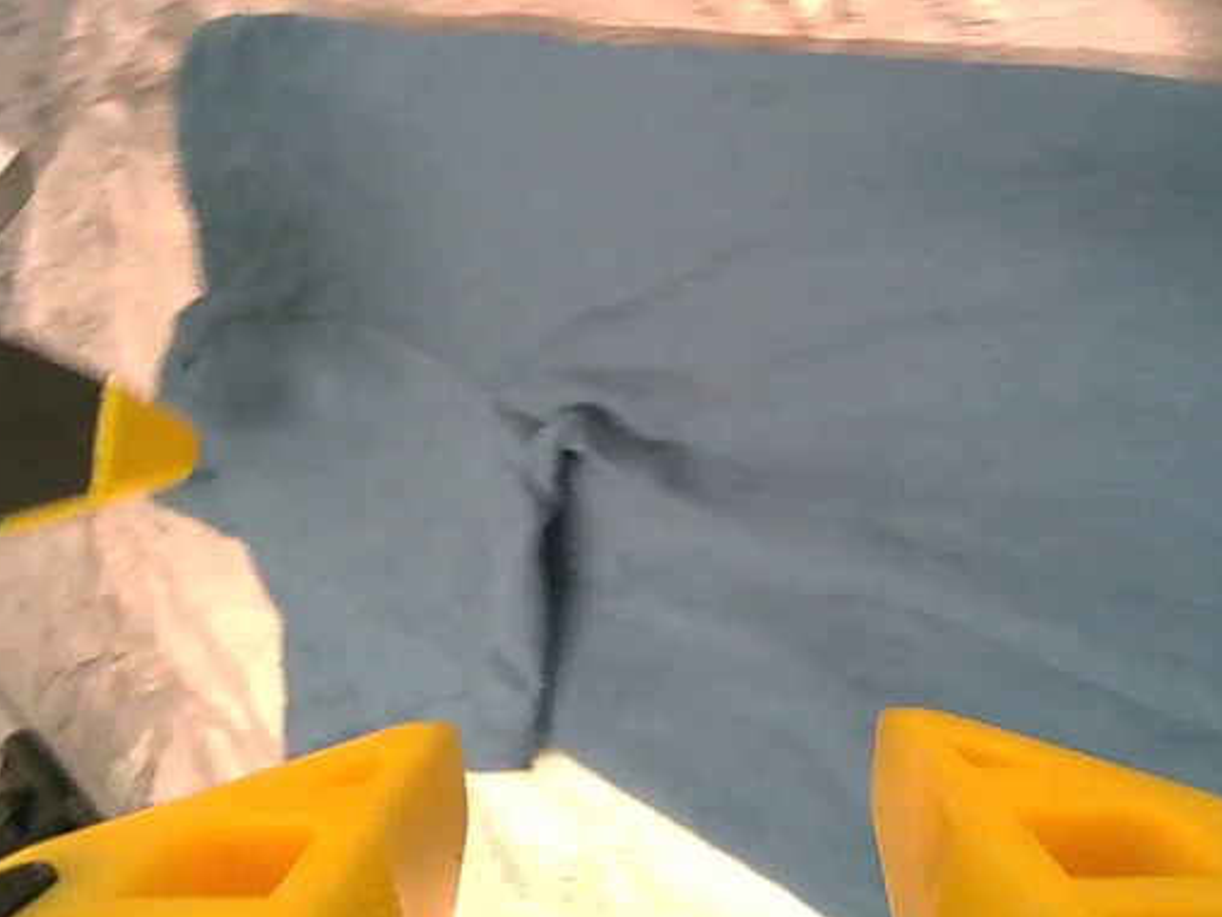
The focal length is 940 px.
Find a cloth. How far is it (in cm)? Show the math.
Position in the image: (896, 355)
Endpoints: (774, 879), (829, 55)
Apparent size = √((829 - 774)² + (879 - 55)²) = 826 px
Actual size ≈ 21.7 cm
Depth = focal length × actual size / apparent size = 940 × 21.7 / 826 = 24.7 cm
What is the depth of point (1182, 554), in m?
0.194
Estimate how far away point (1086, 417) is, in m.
0.207
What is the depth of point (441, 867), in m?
0.086
